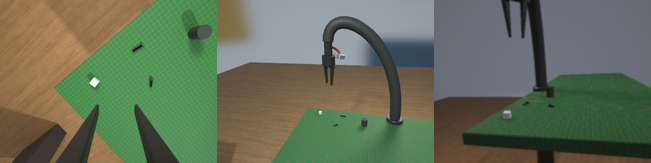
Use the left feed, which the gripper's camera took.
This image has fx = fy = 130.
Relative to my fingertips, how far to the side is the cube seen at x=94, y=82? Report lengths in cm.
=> Just about 6 cm to the left.
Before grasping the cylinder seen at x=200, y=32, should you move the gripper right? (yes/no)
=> Yes.
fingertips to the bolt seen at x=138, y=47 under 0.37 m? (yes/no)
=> Yes.
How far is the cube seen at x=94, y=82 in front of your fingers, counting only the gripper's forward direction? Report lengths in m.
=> 0.20 m along the approach axis.
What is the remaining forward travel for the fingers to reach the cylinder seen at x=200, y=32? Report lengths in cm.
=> 18 cm along the approach axis.
